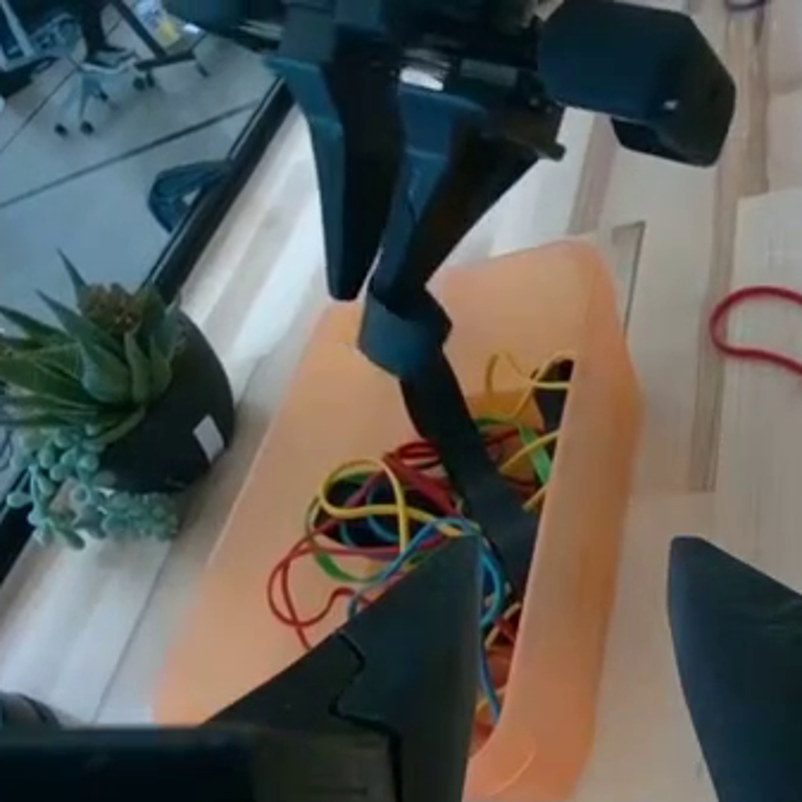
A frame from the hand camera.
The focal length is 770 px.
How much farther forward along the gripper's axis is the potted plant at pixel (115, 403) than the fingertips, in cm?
approximately 23.7 centimetres

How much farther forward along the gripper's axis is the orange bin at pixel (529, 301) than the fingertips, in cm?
approximately 20.4 centimetres

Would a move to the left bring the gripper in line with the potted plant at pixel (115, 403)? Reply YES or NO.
YES

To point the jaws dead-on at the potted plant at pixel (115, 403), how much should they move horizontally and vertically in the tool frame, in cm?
19.0 centimetres to the left; 5.1 centimetres down

